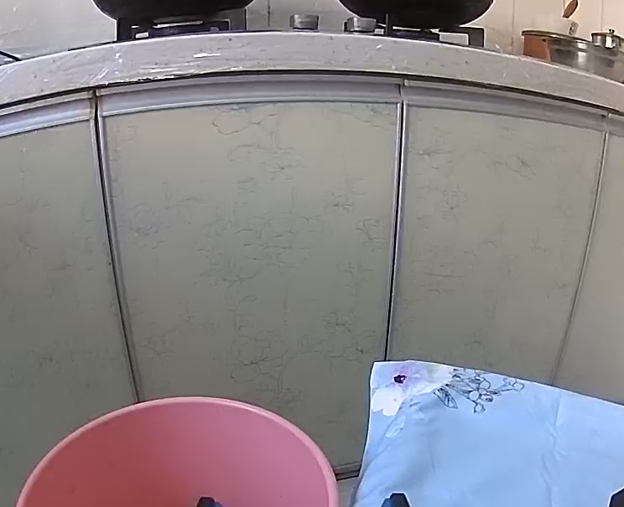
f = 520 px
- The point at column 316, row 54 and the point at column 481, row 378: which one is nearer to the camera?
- The point at column 481, row 378.
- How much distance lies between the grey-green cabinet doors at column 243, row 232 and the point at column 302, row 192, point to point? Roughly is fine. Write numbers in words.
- Nine centimetres.
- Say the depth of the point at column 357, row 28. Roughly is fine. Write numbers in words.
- Seventy-five centimetres.
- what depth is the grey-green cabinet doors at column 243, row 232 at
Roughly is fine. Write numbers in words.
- Sixty-nine centimetres.
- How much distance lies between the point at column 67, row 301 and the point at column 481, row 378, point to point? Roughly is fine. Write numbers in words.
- Fifty-three centimetres.
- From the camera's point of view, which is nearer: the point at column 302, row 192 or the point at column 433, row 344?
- The point at column 302, row 192.
